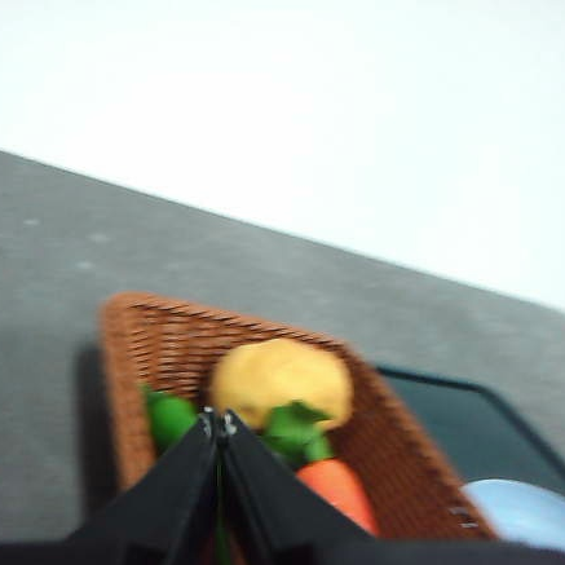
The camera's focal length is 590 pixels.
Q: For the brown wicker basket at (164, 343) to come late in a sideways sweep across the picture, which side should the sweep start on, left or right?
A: right
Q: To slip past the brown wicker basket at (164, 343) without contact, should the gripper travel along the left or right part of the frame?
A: right
